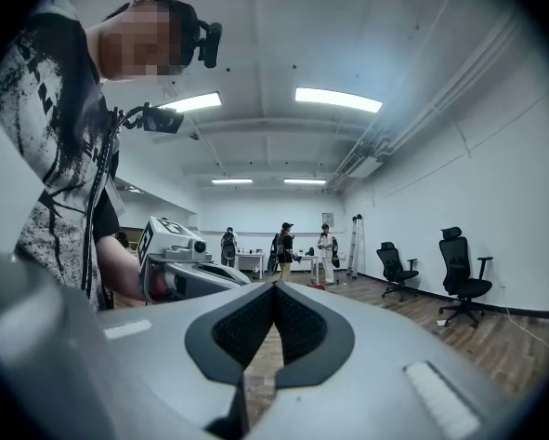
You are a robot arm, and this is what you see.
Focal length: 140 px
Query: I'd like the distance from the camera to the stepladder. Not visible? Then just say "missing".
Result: 12.6 ft
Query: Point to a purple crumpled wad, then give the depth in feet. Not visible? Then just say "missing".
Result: missing
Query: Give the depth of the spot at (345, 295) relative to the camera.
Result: 7.9 ft
